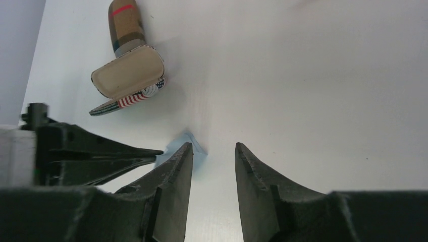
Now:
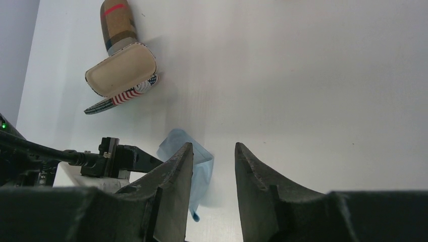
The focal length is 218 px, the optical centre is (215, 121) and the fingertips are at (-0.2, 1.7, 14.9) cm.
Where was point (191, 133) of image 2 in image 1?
[196, 136]
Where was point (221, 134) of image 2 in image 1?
[225, 137]
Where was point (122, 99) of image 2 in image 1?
[128, 102]
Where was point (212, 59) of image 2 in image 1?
[221, 64]
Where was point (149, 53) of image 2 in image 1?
[157, 56]
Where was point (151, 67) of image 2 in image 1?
[158, 70]
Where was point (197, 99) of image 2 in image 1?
[203, 103]
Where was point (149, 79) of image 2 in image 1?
[157, 83]
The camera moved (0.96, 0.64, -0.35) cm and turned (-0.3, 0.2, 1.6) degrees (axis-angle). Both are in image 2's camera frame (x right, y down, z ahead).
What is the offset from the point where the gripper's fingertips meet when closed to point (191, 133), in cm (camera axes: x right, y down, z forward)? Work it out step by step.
Same point in image 1: (196, 136)
Lens distortion: small
With the camera's turn undone = (196, 136) rotated by (0.3, -0.2, -1.6) degrees = (196, 135)
Disparity in x = 196 − 191 = 5 px, too small to triangulate
Depth ≈ 32.3 cm
Right of the camera = (x − centre x) × depth / focal length = (191 − 215) × 32.3 / 218 = -3.6 cm
Down from the camera = (y − centre y) × depth / focal length = (133 − 121) × 32.3 / 218 = 1.8 cm
From the fingertips = (right, down, depth) − fingertips = (-3.6, 1.8, 32.3) − (-0.2, 1.7, 14.9) = (-3.4, 0.1, 17.4) cm
If I closed now, would that point be between the fingertips? no
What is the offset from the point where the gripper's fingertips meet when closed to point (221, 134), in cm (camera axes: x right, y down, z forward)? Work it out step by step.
Same point in image 1: (225, 137)
Lens distortion: small
With the camera's turn undone = (225, 137) rotated by (0.3, -0.2, -1.6) degrees = (225, 136)
Disparity in x = 225 − 221 = 4 px, too small to triangulate
Depth ≈ 29.9 cm
Right of the camera = (x − centre x) × depth / focal length = (221 − 215) × 29.9 / 218 = 0.8 cm
Down from the camera = (y − centre y) × depth / focal length = (134 − 121) × 29.9 / 218 = 1.8 cm
From the fingertips = (right, down, depth) − fingertips = (0.8, 1.8, 29.9) − (-0.2, 1.7, 14.9) = (1.0, 0.1, 15.0) cm
If I closed now, would that point be between the fingertips? no
